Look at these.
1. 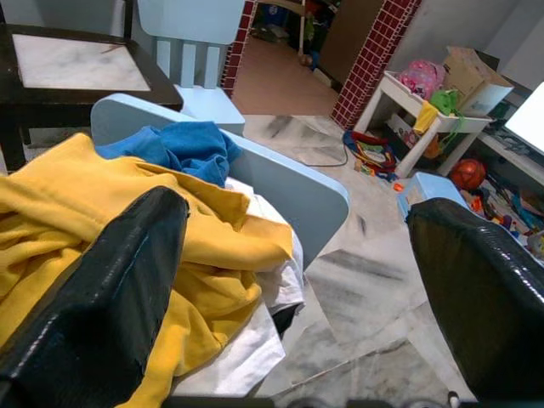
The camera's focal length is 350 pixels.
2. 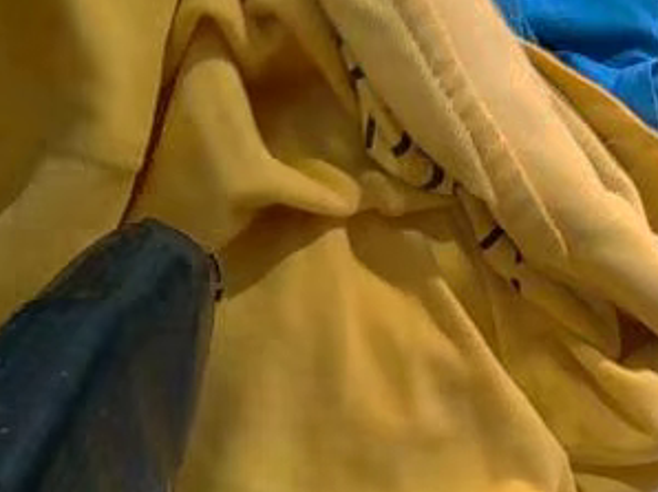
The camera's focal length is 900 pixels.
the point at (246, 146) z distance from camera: 211mm.
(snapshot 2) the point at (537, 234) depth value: 230mm.
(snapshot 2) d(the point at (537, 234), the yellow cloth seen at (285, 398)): 77mm.
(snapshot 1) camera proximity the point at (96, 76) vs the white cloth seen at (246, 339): The white cloth seen at (246, 339).
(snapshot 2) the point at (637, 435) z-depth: 245mm.
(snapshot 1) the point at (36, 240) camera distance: 193mm.
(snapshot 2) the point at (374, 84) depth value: 219mm.
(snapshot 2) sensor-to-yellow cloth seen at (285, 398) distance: 220mm.
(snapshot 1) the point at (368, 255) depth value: 1330mm.
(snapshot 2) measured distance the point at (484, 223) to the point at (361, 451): 67mm.
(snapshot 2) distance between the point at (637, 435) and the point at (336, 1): 145mm.
